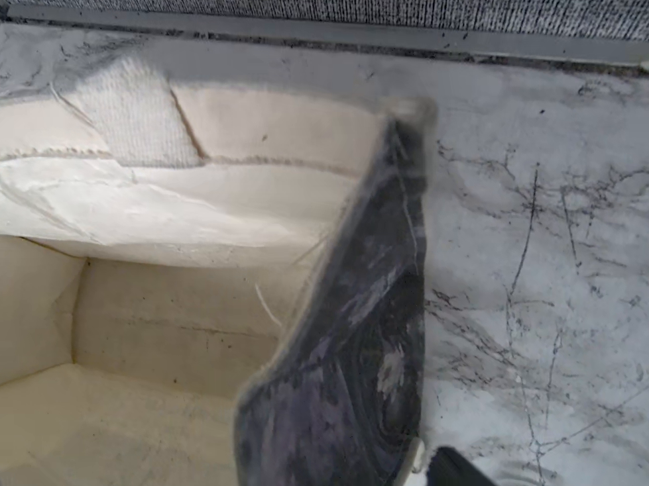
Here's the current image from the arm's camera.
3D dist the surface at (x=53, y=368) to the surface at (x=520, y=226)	43.0 cm.
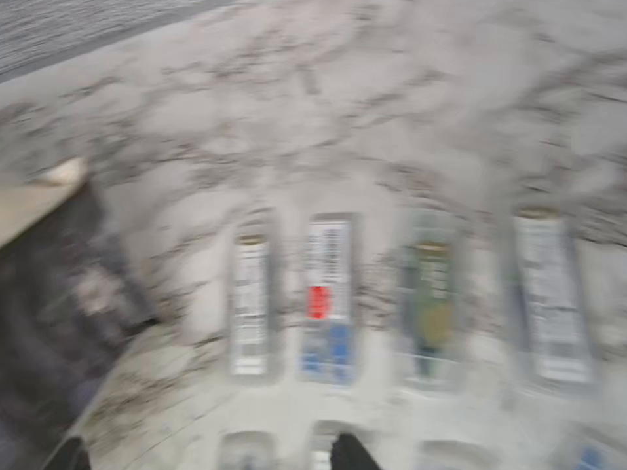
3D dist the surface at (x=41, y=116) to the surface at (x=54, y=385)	42.0 cm.
